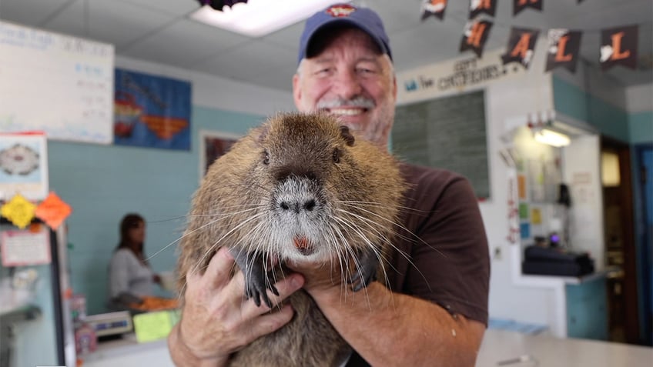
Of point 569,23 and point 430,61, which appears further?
point 430,61

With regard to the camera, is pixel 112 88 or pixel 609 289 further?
pixel 609 289

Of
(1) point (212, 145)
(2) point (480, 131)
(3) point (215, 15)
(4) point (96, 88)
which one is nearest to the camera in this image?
(4) point (96, 88)

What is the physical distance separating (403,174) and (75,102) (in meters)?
1.99

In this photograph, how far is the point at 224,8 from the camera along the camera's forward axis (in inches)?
39.5

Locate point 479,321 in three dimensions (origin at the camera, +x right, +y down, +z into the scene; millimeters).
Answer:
(375, 340, 1174)

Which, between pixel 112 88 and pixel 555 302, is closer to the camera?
pixel 112 88

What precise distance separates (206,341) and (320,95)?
703mm

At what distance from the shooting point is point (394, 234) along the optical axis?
42.4 inches

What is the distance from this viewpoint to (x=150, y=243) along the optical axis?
5617 mm

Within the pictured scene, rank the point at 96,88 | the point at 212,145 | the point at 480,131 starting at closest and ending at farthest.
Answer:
the point at 96,88
the point at 480,131
the point at 212,145

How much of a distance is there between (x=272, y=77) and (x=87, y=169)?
2.43m

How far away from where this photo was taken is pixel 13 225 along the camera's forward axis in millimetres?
2195

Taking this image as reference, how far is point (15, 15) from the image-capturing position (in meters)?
4.20

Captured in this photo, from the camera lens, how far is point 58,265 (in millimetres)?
2271

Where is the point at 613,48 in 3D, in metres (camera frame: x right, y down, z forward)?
(1.84, -0.86, 3.07)

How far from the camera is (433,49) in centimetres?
520

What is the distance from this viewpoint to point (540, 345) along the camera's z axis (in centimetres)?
257

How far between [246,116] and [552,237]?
13.6 ft

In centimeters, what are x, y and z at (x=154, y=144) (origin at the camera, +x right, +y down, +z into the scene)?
(-205, -47, 570)

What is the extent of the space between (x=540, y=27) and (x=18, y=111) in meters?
4.37

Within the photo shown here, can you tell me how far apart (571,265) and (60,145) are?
17.1ft

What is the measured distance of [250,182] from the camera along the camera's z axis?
3.14 feet
